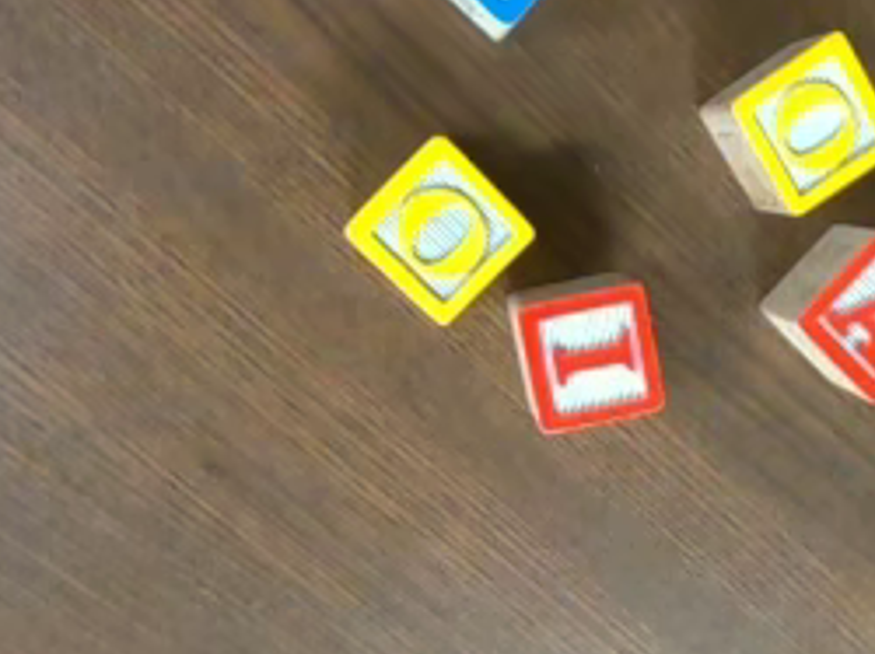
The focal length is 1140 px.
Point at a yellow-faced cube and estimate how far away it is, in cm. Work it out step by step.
Location: (442, 232)
Edge pixels: (389, 180), (490, 282)
Span in pixels = sqrt((490 - 389)^2 + (282 - 180)^2) = 144 px
Actual span ≈ 3.1 cm
Distance from the camera = focal length * actual span / span in pixels = 1140 * 3.1 / 144 = 24.5 cm
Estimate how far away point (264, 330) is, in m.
0.276
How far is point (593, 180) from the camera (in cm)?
28.0
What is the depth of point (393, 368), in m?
0.284
